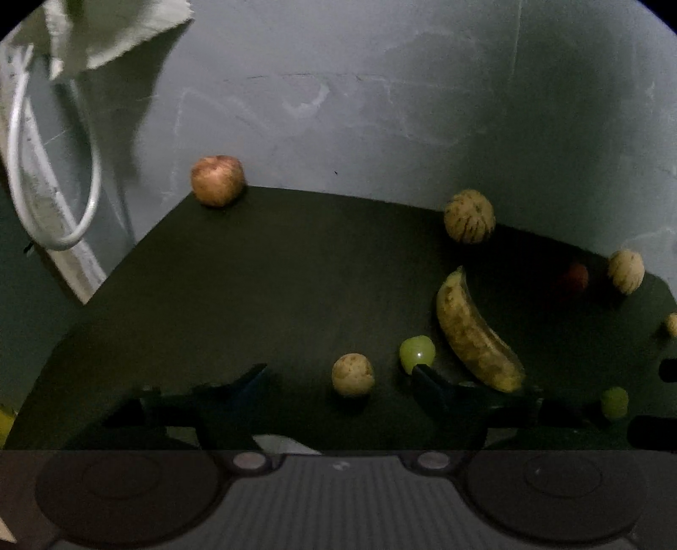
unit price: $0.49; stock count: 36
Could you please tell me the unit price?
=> $0.49
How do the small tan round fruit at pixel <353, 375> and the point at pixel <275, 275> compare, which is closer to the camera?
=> The small tan round fruit.
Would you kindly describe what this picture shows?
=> A robot gripper is seen in front of a dark table with a spotted banana and several round, fruit-like objects scattered on it, against a grey wall.
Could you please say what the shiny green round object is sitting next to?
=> Next to the banana.
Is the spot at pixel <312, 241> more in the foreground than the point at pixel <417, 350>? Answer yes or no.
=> No.
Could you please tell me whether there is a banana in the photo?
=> Yes, there is a banana in the photo.
